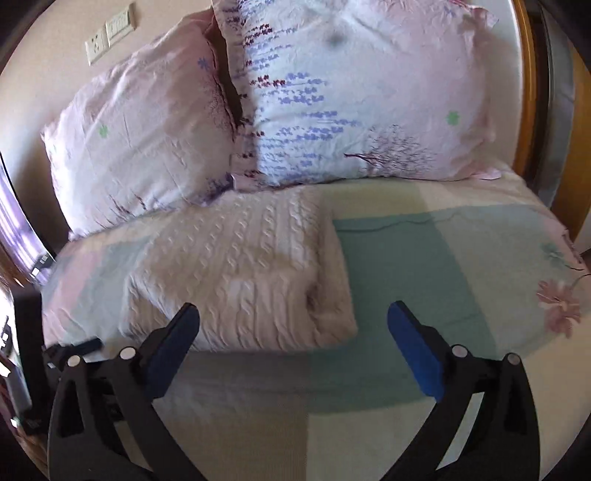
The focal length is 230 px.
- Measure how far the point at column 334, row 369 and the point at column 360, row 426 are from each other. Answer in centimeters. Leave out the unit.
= 5.1
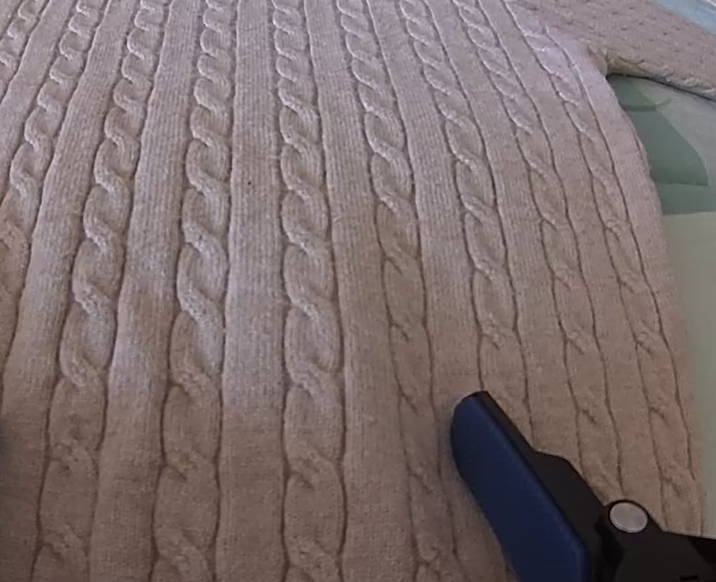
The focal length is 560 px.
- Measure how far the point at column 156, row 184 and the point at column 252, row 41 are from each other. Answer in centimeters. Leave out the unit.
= 8.2
